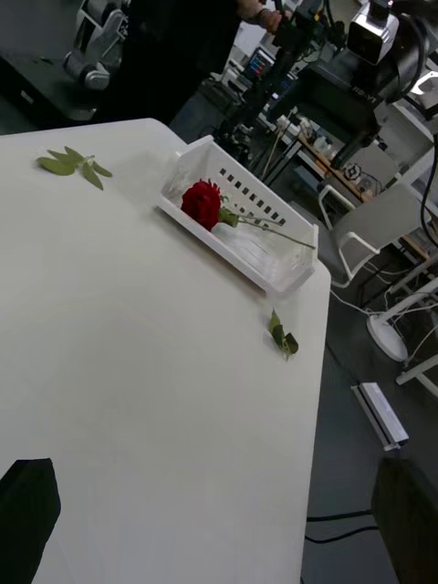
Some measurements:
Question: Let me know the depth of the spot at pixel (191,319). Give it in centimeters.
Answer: I'd estimate 59.4 centimeters.

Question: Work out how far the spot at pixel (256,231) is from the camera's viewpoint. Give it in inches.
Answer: It's 37.8 inches away.

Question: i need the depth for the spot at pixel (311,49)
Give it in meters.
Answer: 1.087 meters.

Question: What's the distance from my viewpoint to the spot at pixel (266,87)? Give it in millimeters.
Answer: Somewhere near 1090 millimeters.

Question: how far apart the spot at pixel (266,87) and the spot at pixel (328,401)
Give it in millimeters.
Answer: Around 1691 millimeters, point to point.

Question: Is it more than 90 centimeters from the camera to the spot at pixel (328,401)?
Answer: Yes

